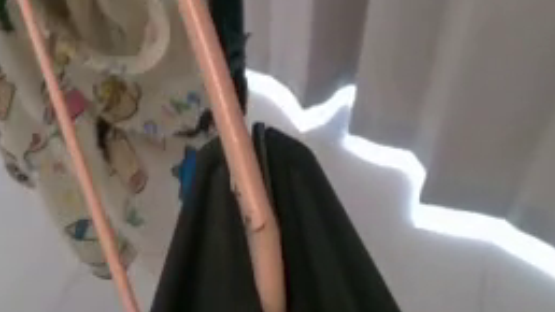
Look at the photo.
**Let me check the distance from the surface at (422, 308) to the surface at (1, 274). Reply in plain English.**
The real-world distance between the surface at (422, 308) and the surface at (1, 274) is approximately 80 centimeters.

**From the camera's point of view, is the surface at (263, 106) or the surface at (1, 274) farther away? Reply in plain English.**
Comparing how far the surface at (1, 274) and the surface at (263, 106) are from the camera, the farther is the surface at (263, 106).

**What distance separates the surface at (422, 308) from the camera? Reply in plain English.**
The photo places the surface at (422, 308) at a depth of 130 centimeters.

**Work out whether the surface at (504, 80) or the surface at (536, 289) is the more distant one. Reply in plain English.**
Checking the surface at (504, 80) against the surface at (536, 289), the farther from the camera turns out to be the surface at (536, 289).

